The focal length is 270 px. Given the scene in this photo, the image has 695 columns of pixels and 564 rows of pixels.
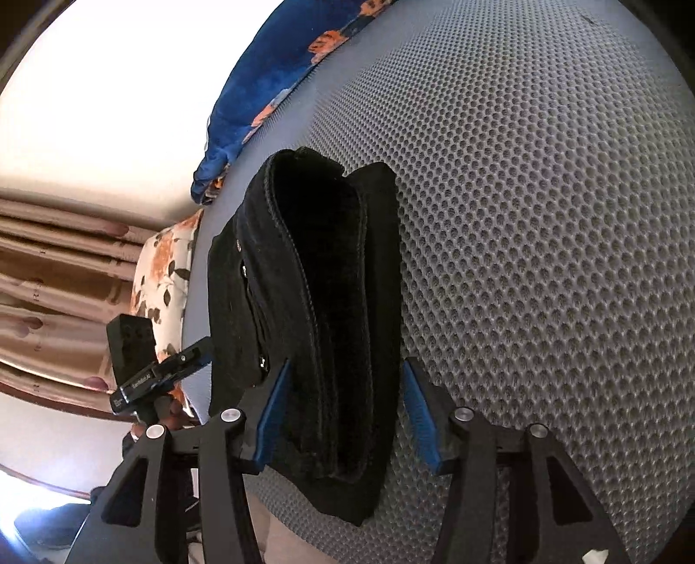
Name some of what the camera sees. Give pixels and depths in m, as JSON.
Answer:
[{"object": "blue floral blanket", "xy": [278, 74], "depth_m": 0.304}]

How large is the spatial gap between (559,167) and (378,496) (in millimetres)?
180

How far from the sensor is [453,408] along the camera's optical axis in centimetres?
7.9

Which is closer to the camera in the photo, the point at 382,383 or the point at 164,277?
the point at 382,383

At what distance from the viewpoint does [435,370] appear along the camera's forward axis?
10.9cm

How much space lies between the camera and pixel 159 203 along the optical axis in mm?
850

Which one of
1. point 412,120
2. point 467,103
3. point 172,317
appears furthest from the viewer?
point 172,317

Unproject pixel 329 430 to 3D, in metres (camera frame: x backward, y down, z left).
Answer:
(-0.106, 0.060, 0.007)

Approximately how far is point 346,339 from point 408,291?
0.123 feet

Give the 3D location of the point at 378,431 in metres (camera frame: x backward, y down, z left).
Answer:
(-0.113, 0.066, -0.015)

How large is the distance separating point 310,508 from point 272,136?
1.508 feet

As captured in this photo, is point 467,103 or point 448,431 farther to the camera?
point 467,103

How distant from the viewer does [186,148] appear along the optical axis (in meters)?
0.576

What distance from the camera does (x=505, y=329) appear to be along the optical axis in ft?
0.289

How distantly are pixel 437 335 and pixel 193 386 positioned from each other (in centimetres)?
52.7

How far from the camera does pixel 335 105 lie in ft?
0.729

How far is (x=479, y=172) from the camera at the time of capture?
0.104 m

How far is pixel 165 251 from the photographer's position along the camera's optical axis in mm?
756
